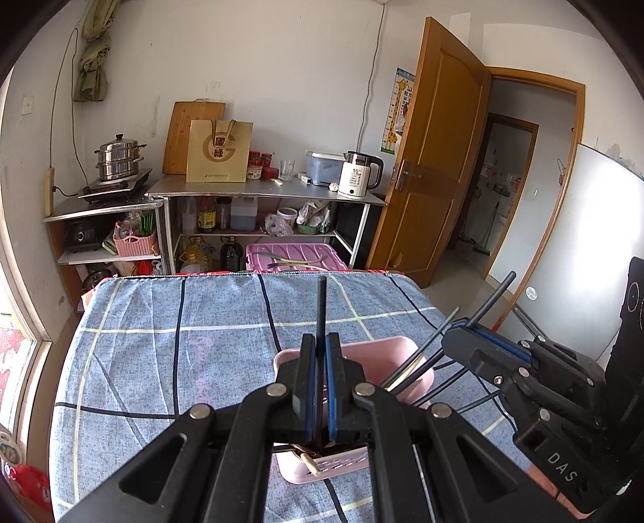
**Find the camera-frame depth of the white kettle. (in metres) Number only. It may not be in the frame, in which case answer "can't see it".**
1.15

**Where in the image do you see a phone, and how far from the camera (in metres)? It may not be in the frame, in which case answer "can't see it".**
can't see it

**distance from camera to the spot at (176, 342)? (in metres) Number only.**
0.34

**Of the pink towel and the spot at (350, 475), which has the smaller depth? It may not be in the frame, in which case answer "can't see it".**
can't see it

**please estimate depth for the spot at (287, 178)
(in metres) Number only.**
1.35

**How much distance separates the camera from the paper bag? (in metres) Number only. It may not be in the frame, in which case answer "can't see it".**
1.02

